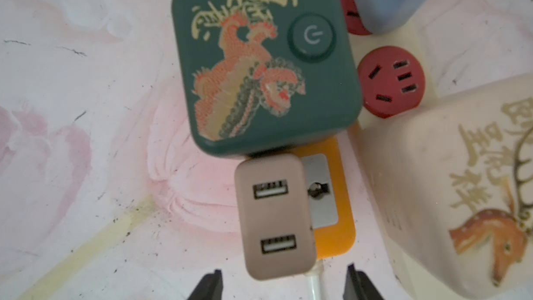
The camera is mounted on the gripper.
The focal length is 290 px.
toward the cream deer cube @ [495, 187], the camera-relative depth direction for the orange socket block @ [340, 227]: closer
The horizontal direction the orange socket block @ [340, 227] must move in the image to reach the cream deer cube @ [495, 187] is right.
The green dragon cube @ [265, 55], compared to the cream deer cube @ [495, 187], appears on the left side in the image.
For the cream deer cube @ [495, 187] versus the green dragon cube @ [265, 55] in the camera frame, the vertical direction is down.
toward the green dragon cube @ [265, 55], the camera-relative depth direction for the orange socket block @ [340, 227]: closer
For the orange socket block @ [340, 227] versus the green dragon cube @ [265, 55] in the camera frame, the vertical direction is down.
